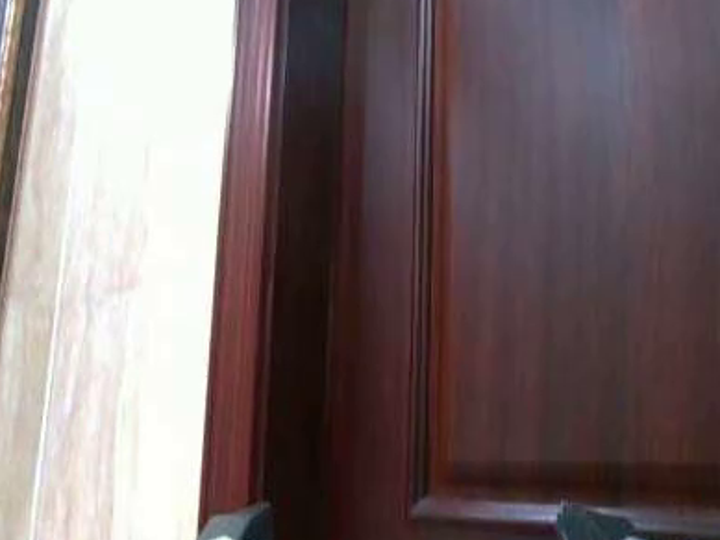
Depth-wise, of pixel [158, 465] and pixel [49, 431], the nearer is pixel [158, 465].
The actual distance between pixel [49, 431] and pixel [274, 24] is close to 553 millimetres.
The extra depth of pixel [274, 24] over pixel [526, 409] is 151 millimetres.
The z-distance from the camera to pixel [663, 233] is 532 millimetres.
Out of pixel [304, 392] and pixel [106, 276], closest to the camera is pixel [304, 392].
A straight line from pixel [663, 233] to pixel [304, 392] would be 393 millimetres long.
